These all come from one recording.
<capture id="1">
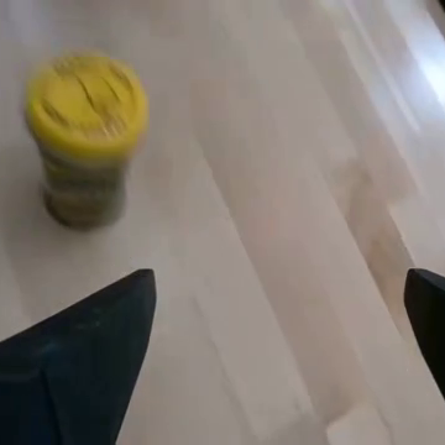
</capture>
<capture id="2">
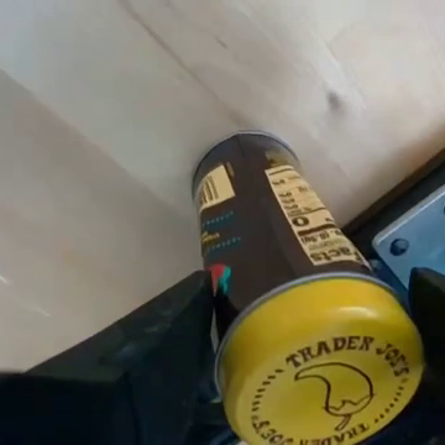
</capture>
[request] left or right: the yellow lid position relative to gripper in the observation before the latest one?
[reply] left
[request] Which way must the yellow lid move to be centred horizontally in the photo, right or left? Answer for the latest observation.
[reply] left
